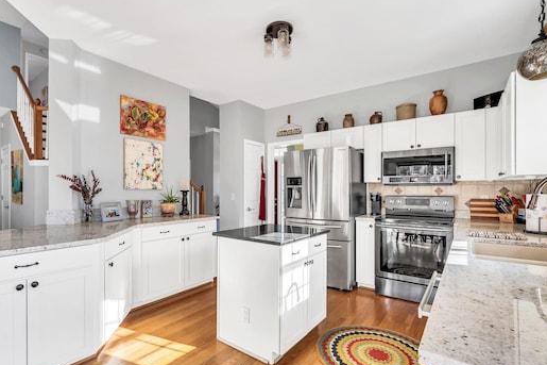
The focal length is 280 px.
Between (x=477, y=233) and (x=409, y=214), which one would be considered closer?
(x=477, y=233)

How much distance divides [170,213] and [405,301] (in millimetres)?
3012

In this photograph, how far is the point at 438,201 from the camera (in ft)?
12.0

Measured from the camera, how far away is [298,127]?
4864 millimetres

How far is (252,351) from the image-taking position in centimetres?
209

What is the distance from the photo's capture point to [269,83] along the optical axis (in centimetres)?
405

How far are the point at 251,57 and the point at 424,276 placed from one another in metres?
3.13

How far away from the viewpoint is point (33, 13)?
239 centimetres

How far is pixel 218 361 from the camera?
6.61 ft

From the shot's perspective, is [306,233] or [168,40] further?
[168,40]

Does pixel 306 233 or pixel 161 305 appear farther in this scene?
pixel 161 305

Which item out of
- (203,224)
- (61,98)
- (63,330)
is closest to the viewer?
(63,330)

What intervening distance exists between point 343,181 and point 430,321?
9.80ft

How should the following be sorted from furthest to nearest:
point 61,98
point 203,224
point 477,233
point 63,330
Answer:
1. point 203,224
2. point 61,98
3. point 477,233
4. point 63,330

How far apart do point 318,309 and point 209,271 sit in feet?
5.37

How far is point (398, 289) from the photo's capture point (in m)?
3.33

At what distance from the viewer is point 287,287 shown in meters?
2.05

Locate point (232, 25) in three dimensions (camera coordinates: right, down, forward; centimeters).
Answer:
(-39, -143, 264)

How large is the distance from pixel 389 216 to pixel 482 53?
6.77 feet

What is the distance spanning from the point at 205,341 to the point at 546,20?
4096mm

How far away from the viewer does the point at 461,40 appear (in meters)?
3.08

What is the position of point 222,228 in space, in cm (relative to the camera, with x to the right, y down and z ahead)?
(-90, 80, 483)

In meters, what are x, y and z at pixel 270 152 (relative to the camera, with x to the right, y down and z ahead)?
(-0.08, -0.53, 5.22)
